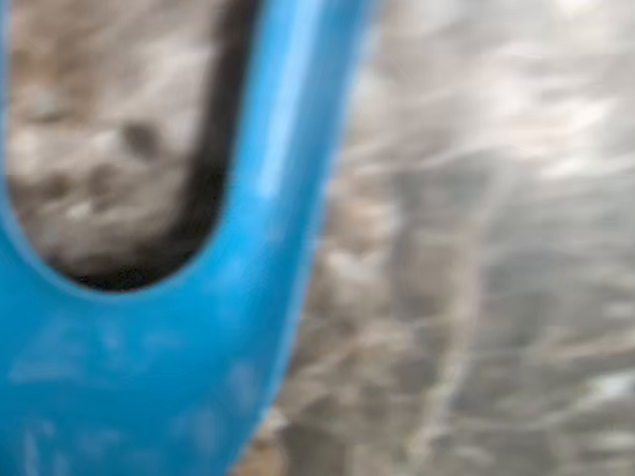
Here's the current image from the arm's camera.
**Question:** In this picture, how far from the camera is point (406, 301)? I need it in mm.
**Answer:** around 81 mm

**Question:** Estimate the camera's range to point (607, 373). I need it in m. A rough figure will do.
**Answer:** around 0.09 m

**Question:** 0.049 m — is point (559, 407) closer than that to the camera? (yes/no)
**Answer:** no

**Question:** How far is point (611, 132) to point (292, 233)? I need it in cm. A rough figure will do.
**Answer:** around 3 cm

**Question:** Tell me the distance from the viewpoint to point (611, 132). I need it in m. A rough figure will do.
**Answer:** around 0.08 m

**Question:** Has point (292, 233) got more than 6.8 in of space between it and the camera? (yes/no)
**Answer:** no

